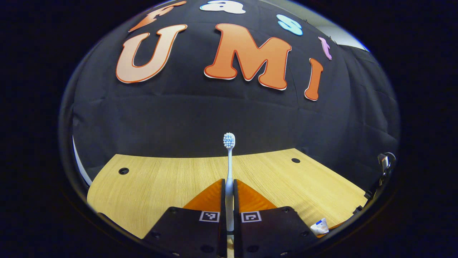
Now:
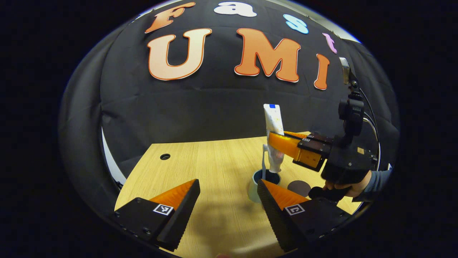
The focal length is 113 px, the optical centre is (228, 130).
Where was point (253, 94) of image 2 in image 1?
[227, 104]
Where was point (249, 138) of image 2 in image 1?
[223, 157]
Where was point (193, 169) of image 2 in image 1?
[149, 191]
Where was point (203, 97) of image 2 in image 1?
[164, 104]
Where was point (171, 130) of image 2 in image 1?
[132, 141]
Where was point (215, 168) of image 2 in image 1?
[171, 194]
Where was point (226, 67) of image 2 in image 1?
[196, 68]
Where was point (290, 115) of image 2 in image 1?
[274, 130]
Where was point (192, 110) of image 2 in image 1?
[152, 120]
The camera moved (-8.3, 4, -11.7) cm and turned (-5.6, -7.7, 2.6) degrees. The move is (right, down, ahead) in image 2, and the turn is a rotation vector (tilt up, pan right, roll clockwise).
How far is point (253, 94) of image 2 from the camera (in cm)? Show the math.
Match in image 1: (227, 104)
Lens distortion: too large to triangulate
Estimated depth ≈ 57.4 cm
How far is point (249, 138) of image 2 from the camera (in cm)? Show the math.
Match in image 1: (223, 157)
Lens distortion: too large to triangulate
Estimated depth ≈ 70.5 cm
